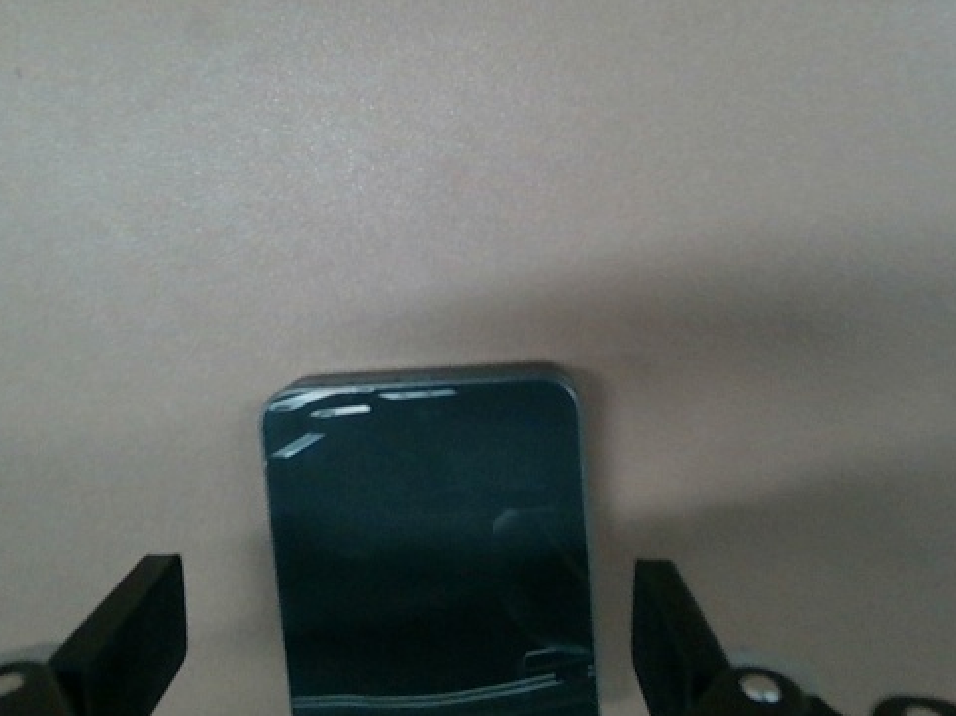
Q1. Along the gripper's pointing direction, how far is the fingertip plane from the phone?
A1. About 1.2 cm.

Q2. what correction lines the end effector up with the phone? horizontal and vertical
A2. That's 0.2 cm to the right and 1.6 cm up.

